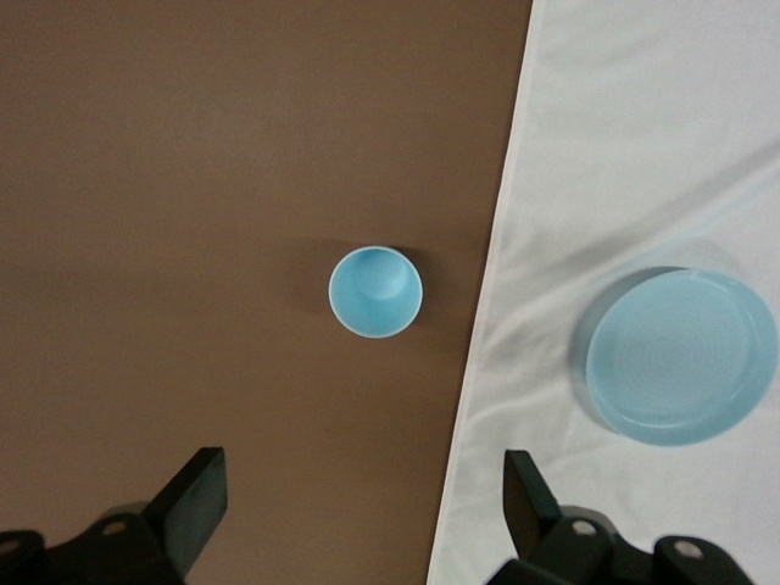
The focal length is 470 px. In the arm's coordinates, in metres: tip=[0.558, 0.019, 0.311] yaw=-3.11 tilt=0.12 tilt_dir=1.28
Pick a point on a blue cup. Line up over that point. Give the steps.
Blue cup: pixel (375, 293)
Going straight down, the gripper lands at: (394, 300)
Gap right in the picture ≈ -0.019 m
Gap up in the picture ≈ 0.005 m
Picture right, in the arm's axes = (cos(yaw), sin(yaw)) = (cos(-3.11), sin(-3.11)) = (-1.000, -0.032)
Picture up, in the arm's axes = (-sin(yaw), cos(yaw)) = (0.032, -1.000)
Move = gap right × picture right + gap up × picture up = -0.019 × (-1.000, -0.032) + 0.005 × (0.032, -1.000) = (0.019, -0.004) m
Goal = tip + move = (0.558, 0.019) + (0.019, -0.004) = (0.577, 0.015) m
Length of the move = √(0.019² + (-0.004)²) = 0.019 m
Lined up already (within 0.02 m)? 0.019 < 0.02, so yes
